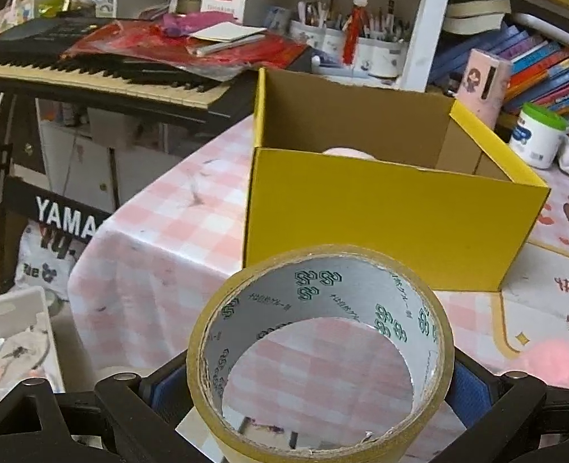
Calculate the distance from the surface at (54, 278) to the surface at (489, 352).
1246 mm

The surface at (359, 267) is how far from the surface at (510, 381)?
68 mm

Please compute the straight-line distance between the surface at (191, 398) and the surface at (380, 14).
1034 mm

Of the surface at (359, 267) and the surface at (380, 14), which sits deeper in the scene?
the surface at (380, 14)

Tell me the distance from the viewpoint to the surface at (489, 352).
298 mm

